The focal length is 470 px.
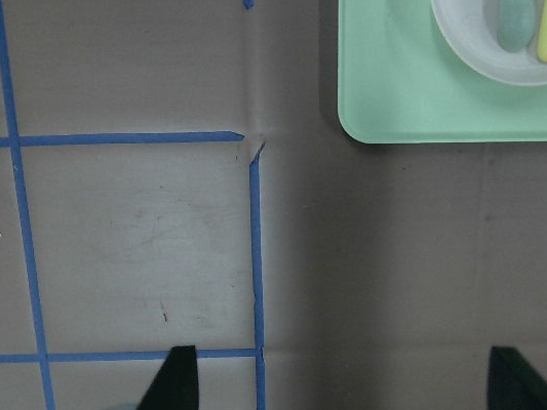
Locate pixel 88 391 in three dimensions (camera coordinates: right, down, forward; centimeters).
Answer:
(-20.5, 20.8, 53.9)

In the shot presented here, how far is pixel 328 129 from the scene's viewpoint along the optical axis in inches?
18.95

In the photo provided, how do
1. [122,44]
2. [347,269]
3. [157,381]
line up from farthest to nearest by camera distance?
1. [347,269]
2. [122,44]
3. [157,381]

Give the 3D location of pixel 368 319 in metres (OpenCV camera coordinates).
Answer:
(0.105, 0.126, 0.519)

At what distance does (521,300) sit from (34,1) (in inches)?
23.20

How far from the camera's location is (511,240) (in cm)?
50.0

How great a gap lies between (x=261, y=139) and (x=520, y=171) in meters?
0.274

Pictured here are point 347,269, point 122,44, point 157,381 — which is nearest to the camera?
point 157,381

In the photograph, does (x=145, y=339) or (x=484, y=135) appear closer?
(x=484, y=135)

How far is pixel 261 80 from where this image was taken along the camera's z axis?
47.3 cm

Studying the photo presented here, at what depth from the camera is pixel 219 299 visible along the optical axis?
0.515 m

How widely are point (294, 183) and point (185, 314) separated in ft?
0.604

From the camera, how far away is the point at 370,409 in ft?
1.768

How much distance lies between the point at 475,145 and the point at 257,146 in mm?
226

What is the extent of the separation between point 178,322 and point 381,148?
286 millimetres

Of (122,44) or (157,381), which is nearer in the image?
(157,381)

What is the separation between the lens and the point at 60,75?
47.6 cm

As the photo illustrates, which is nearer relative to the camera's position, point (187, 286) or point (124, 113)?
point (124, 113)

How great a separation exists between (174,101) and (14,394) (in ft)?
1.222

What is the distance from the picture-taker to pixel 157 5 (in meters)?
0.462

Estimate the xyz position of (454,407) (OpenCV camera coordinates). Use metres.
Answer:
(0.208, 0.233, 0.537)

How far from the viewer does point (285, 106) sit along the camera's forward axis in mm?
478

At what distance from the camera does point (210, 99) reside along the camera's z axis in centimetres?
47.7
